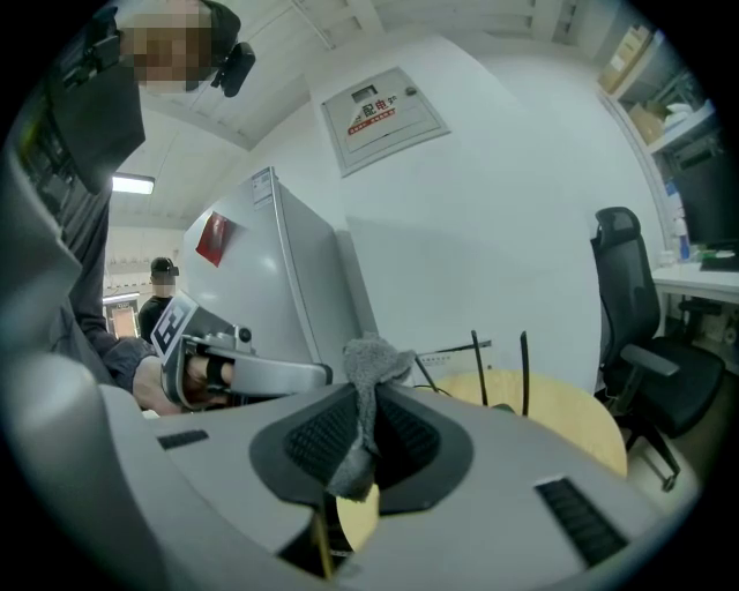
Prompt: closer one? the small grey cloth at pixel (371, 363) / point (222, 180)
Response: the small grey cloth at pixel (371, 363)

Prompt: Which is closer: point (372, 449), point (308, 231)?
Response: point (372, 449)

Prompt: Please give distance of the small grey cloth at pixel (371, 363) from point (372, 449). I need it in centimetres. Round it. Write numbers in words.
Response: six centimetres

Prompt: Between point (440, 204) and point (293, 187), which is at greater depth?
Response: point (293, 187)

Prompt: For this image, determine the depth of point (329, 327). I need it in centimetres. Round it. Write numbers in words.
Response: fifty-nine centimetres

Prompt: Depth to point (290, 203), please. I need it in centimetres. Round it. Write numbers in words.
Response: fifty-one centimetres

